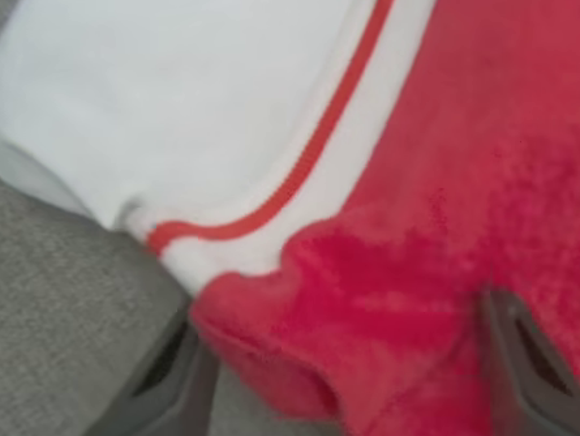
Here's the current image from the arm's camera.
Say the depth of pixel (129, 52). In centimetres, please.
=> Roughly 11.1 cm.
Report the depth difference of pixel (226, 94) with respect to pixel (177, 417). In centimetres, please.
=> Roughly 3.1 cm.
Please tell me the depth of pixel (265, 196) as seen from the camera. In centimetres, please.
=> Roughly 11.2 cm.
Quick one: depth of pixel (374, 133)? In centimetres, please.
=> Roughly 11.3 cm.
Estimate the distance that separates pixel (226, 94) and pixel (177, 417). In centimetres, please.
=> Roughly 5.7 cm.
